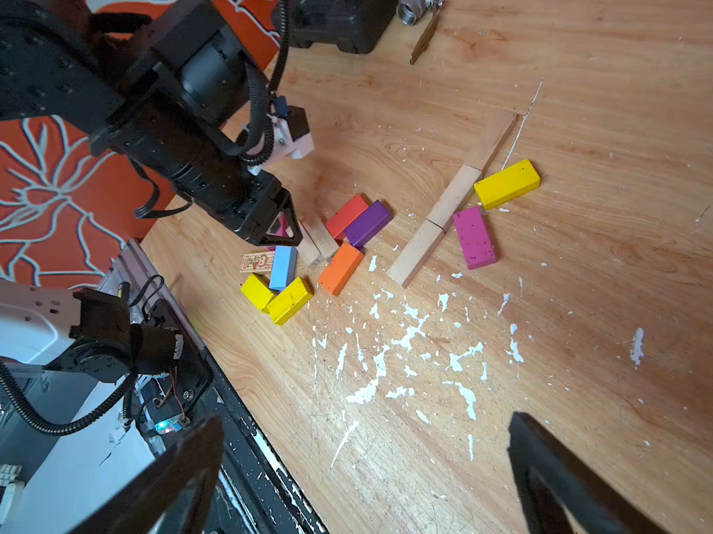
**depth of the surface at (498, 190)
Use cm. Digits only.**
31.8

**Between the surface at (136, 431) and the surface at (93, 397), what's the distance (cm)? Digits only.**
14.0

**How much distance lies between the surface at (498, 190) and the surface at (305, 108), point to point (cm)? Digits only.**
37.5

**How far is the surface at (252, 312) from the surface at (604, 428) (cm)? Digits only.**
40.2

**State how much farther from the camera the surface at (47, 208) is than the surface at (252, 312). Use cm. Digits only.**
9.9

